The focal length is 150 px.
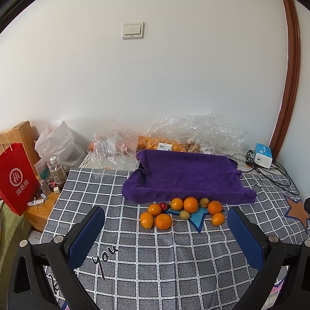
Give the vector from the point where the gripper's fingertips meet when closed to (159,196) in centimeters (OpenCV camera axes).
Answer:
(0.2, 6.6, 25.2)

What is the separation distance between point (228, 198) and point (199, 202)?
0.091m

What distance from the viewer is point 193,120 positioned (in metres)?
0.622

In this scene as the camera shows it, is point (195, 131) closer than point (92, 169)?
No

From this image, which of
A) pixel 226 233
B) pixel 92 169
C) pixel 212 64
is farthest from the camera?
pixel 212 64

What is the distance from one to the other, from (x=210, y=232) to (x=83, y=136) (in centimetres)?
71.0

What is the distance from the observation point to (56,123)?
64.5 centimetres

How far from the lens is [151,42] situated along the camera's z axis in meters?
0.480

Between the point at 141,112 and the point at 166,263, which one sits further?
the point at 141,112

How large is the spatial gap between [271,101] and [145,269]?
877 millimetres

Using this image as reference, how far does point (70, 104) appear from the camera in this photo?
2.037 ft

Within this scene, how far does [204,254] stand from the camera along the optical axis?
25.0 centimetres

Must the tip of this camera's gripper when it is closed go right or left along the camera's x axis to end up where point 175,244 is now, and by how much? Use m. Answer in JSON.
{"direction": "right", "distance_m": 0.033}

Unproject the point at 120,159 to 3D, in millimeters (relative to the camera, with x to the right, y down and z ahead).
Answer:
(-123, 17, 506)

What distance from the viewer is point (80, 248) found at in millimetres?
66

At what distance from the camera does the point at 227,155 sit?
0.593 meters

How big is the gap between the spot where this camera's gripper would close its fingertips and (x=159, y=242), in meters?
0.212

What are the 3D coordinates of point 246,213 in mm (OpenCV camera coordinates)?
(262, 167, 336)

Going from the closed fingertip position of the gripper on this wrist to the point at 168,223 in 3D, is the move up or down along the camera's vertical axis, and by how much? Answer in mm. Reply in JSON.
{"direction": "down", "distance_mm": 110}

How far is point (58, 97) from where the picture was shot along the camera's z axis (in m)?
0.599

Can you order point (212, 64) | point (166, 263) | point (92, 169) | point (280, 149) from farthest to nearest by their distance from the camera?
point (280, 149) > point (212, 64) > point (92, 169) > point (166, 263)

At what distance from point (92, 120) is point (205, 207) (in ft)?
2.040

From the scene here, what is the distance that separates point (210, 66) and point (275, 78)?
1.249 feet

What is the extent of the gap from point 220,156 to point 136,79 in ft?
1.562

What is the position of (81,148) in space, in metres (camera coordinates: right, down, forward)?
(-0.370, -0.038, 0.674)

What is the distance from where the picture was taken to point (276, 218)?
29.6 cm
